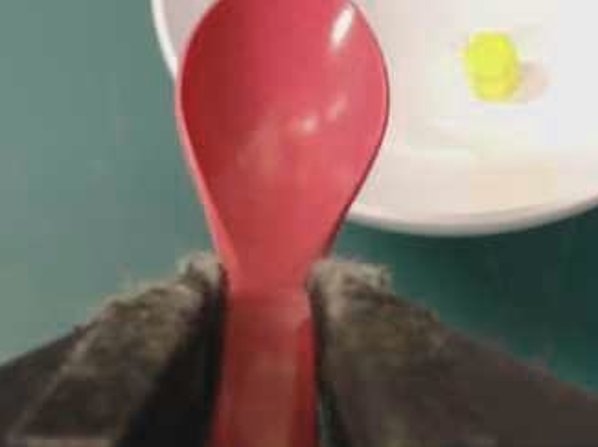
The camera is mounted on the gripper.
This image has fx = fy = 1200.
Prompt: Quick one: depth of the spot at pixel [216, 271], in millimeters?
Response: 154 millimeters.

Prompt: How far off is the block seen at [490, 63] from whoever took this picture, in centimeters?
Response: 32 centimeters.

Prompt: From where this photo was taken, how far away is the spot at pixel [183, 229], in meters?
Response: 0.35 meters.

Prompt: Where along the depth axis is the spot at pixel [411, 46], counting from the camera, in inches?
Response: 13 inches.

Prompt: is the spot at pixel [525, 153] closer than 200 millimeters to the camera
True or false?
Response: False.

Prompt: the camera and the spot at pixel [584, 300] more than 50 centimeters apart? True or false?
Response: False.

